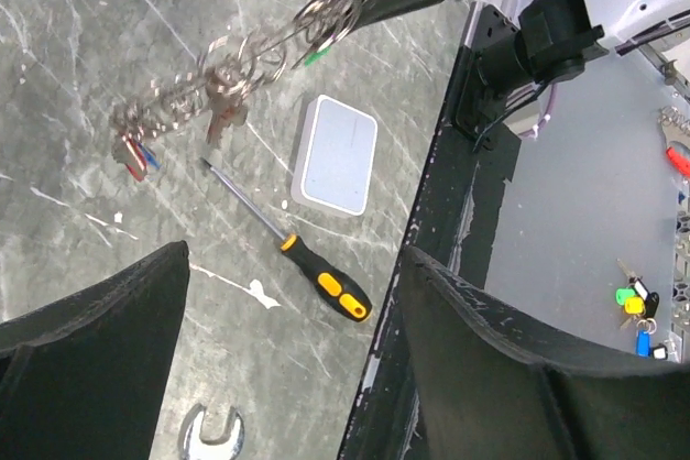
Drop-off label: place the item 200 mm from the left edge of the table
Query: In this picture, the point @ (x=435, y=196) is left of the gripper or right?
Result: right
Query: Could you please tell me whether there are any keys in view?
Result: Yes, there are keys in view.
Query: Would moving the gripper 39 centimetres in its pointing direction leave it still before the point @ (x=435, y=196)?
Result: no
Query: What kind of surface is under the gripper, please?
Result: A grey marble-patterned surface.
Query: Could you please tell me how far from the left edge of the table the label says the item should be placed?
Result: The label says it should be placed 200 mm from the left edge of the table.
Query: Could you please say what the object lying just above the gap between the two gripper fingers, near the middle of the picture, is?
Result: It is a screwdriver with a black and yellow handle.
